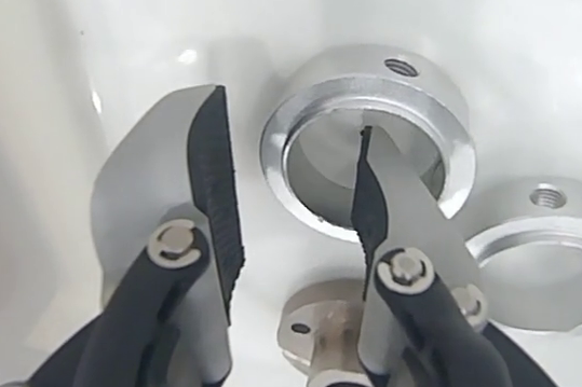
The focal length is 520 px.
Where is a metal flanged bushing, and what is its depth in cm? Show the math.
Position in the image: (344, 90)
Edge pixels: (261, 164), (467, 114)
Size in pixels = √((467 − 261)² + (164 − 114)²) = 212 px
Physical size ≈ 4.8 cm
Distance = focal length × physical size ÷ size in pixels = 520 × 4.8 ÷ 212 = 11.8 cm
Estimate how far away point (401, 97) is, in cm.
11.0
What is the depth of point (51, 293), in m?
0.194
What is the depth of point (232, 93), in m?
0.130
